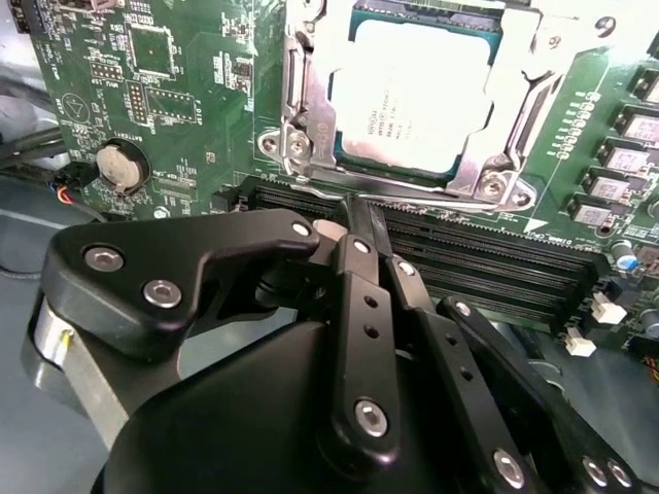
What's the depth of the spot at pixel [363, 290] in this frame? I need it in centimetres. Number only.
9.7
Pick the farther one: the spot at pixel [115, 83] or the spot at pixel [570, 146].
spot at pixel [115, 83]
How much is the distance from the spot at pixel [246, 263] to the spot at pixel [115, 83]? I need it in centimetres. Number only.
10.8
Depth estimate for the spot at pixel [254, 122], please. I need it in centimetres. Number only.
15.3
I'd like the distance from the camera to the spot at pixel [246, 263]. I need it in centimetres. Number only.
10.0
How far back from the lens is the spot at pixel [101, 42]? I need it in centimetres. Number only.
14.9
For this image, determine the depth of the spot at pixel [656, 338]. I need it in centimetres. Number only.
17.0
